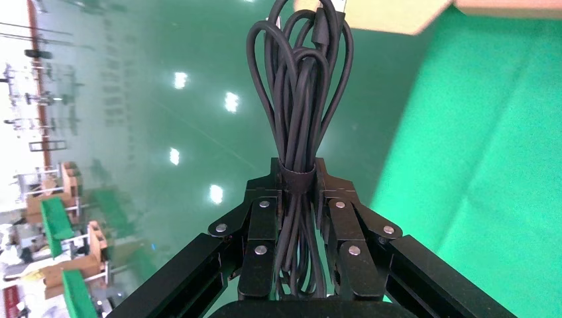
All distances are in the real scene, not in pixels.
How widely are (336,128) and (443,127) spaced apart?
17.0 cm

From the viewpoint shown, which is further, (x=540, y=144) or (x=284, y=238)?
(x=540, y=144)

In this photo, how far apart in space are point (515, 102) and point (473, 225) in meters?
0.16

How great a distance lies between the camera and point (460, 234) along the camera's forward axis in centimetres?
39.6

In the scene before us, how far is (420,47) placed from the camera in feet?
1.29

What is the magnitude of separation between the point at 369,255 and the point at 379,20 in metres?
0.36

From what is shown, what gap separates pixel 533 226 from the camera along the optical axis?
0.34 metres

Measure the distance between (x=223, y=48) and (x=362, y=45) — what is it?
0.37 m

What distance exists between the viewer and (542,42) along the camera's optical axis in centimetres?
31.3

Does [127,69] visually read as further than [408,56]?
Yes

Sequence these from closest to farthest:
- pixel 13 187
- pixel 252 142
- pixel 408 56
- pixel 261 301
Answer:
pixel 261 301, pixel 408 56, pixel 252 142, pixel 13 187

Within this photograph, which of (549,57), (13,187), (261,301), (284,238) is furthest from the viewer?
(13,187)

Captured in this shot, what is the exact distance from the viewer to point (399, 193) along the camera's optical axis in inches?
17.58

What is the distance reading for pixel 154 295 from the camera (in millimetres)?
79

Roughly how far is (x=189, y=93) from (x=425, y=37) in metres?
0.63

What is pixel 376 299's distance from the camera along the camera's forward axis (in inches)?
3.08

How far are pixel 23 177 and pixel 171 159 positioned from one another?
3.17 metres

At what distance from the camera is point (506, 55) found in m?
0.33

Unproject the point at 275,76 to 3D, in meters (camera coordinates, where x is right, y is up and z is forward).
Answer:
(-0.003, 0.043, 0.145)

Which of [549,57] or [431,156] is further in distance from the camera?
[431,156]

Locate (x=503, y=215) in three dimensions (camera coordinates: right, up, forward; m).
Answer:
(0.278, -0.067, 0.359)

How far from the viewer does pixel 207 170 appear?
2.712ft

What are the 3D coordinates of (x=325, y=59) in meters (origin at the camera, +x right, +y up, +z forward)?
(0.020, 0.047, 0.131)
